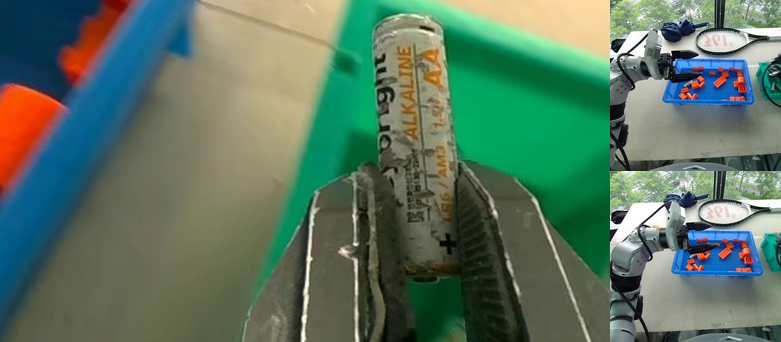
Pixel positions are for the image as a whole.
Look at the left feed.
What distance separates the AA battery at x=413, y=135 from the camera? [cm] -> approx. 10 centimeters
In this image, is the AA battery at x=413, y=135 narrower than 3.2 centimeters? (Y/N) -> Y
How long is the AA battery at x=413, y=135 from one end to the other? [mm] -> approx. 49 millimeters
